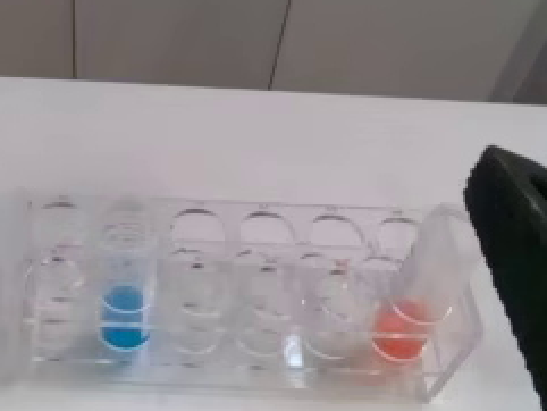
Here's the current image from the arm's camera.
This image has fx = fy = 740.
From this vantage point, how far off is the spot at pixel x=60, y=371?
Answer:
~391 mm.
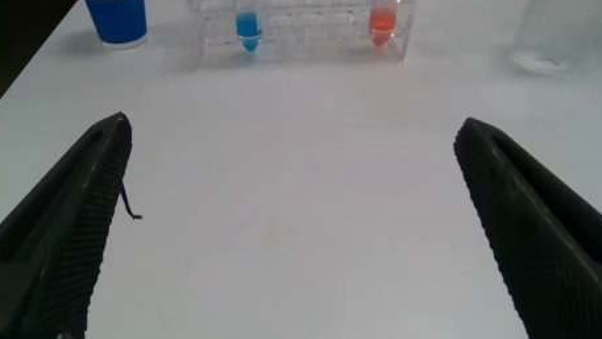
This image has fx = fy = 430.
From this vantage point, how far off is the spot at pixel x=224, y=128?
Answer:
~386 mm.
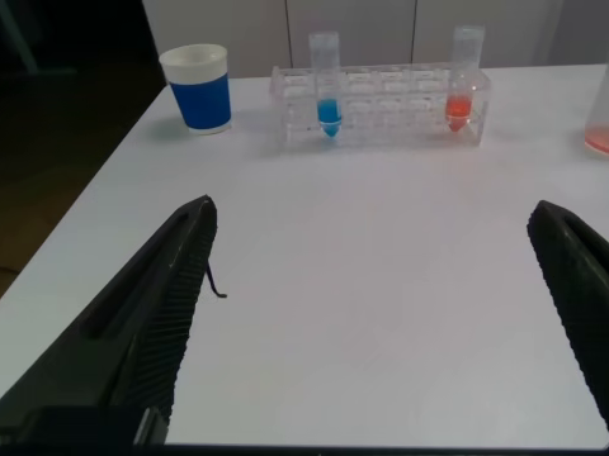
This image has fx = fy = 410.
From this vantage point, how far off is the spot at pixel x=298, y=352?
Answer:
~281 mm.
